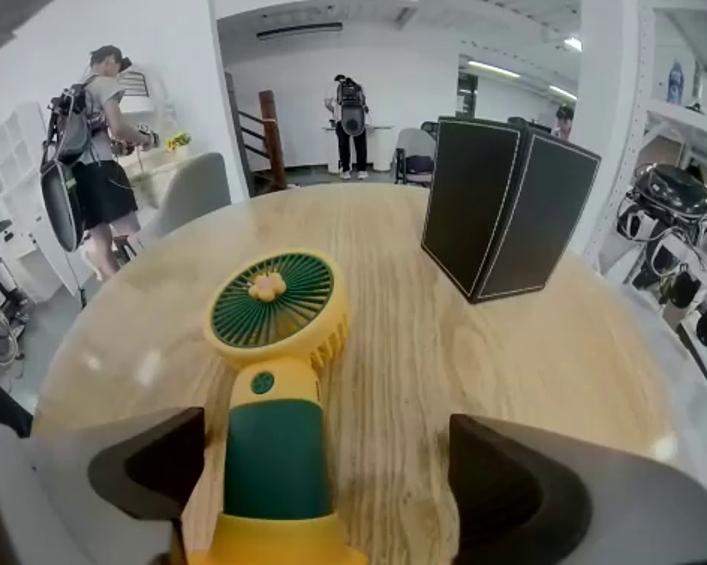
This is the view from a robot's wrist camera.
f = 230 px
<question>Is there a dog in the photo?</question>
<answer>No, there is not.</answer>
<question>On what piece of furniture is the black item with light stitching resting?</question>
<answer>On the round wooden table.</answer>
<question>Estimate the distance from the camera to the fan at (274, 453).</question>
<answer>0.077 meters</answer>
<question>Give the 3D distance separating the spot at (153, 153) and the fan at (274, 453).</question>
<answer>1.954 meters</answer>
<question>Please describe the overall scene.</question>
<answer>A round wooden table in a white-walled room holds a yellow and green handheld fan and a black box with light stitching along its edges. The dark-tipped jaws of a gripper are visible at the bottom of the view. In the background, people wearing large backpacks stand near white tables, and shelves with equipment are on the right.</answer>
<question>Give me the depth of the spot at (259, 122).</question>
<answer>2.509 meters</answer>
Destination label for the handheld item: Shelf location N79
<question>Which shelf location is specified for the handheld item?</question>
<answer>Shelf location N79.</answer>
